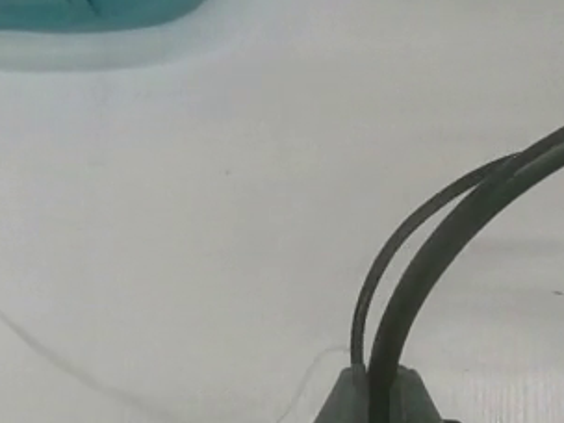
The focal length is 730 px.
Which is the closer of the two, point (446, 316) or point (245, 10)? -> Point (446, 316)
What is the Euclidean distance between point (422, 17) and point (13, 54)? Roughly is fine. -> 27 cm
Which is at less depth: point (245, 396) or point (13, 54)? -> Point (245, 396)
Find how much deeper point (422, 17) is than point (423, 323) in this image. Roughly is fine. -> 7 cm
